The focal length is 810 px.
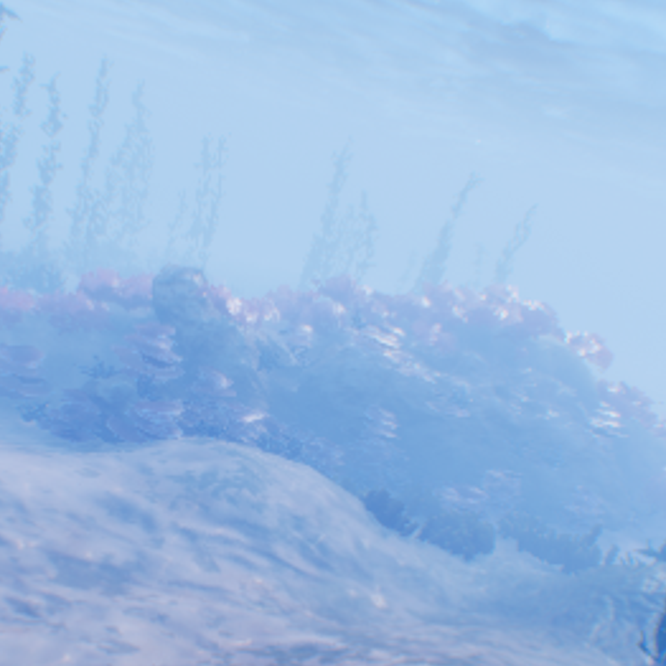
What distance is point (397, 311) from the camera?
81.6 feet

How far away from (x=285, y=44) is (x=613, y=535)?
111 feet

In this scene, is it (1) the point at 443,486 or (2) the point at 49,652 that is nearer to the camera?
(2) the point at 49,652

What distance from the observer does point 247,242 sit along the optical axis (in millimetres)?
72715

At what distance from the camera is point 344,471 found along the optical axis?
19848mm

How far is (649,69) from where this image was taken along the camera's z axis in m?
30.8

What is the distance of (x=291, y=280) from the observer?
54435 mm

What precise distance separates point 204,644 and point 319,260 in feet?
115

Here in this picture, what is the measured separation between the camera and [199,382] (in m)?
17.2

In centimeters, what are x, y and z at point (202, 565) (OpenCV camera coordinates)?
(-188, 332, 1102)

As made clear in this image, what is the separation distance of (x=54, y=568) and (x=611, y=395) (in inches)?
731

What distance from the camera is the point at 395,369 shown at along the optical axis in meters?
20.6

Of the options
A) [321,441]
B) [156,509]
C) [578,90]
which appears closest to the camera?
[156,509]

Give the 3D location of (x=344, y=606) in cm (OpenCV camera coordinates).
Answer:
(13, 391, 1122)

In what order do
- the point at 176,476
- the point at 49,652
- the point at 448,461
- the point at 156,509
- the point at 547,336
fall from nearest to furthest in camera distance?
the point at 49,652, the point at 156,509, the point at 176,476, the point at 448,461, the point at 547,336

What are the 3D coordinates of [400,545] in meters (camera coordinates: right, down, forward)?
(1.19, 4.01, 14.97)

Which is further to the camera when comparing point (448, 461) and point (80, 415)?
point (448, 461)

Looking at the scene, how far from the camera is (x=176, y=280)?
61.8ft

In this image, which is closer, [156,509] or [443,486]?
[156,509]

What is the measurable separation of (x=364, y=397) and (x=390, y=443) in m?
1.27

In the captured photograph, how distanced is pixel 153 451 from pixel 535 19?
20258 millimetres

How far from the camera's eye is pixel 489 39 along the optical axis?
32.4 meters

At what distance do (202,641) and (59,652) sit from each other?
156 centimetres
